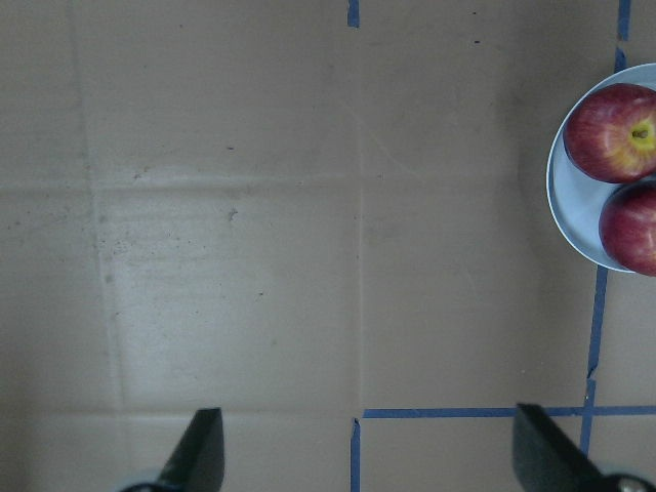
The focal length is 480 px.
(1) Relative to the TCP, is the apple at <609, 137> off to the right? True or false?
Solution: true
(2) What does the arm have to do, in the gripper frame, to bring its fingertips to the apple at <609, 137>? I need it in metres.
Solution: right by 0.201 metres, up by 0.120 metres, forward by 0.220 metres
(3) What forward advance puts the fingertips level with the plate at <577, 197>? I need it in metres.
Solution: approximately 0.287 metres
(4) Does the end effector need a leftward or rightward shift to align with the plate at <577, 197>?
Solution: right
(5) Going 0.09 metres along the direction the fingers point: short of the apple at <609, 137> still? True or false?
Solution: true
